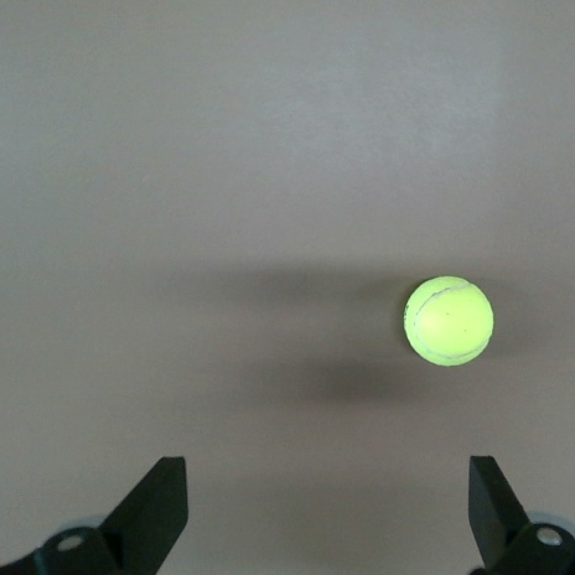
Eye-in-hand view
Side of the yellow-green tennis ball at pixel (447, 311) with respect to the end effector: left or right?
right
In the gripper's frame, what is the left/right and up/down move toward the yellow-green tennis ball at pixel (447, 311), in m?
0.073 right and 0.026 up
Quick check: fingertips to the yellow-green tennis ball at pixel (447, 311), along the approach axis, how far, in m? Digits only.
0.183
